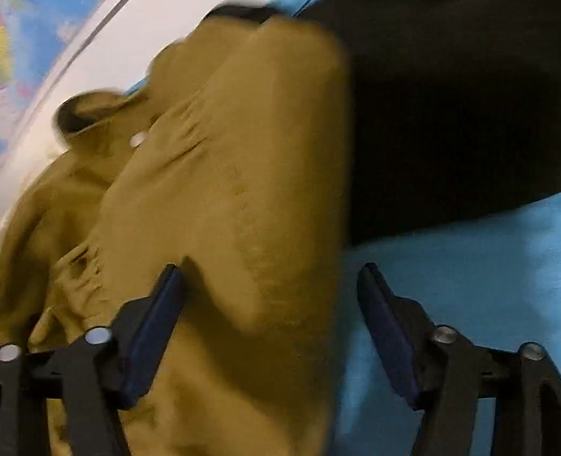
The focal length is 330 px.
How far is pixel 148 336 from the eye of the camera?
82 mm

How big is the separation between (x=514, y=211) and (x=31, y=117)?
0.662 m

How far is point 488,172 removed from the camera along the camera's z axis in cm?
10.0

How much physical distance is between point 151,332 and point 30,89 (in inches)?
20.63

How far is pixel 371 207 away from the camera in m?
0.128

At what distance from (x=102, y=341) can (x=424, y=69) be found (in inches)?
5.41

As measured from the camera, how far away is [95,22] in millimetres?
274

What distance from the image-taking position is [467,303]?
98 millimetres

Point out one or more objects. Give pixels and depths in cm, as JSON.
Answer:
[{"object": "black garment", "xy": [508, 82], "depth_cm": 8.8}]

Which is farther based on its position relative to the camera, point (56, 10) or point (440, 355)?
point (56, 10)

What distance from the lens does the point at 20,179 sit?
696mm

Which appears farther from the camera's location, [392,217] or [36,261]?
[36,261]

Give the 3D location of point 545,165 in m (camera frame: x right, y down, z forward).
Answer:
(0.093, -0.018, 0.086)

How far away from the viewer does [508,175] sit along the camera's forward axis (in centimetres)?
9.5

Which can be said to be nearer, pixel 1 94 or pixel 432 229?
pixel 432 229

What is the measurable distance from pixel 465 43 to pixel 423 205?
0.065m

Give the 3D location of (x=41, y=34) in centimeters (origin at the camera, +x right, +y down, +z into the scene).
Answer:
(-30.5, -23.6, 28.4)

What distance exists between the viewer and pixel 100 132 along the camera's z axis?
279mm
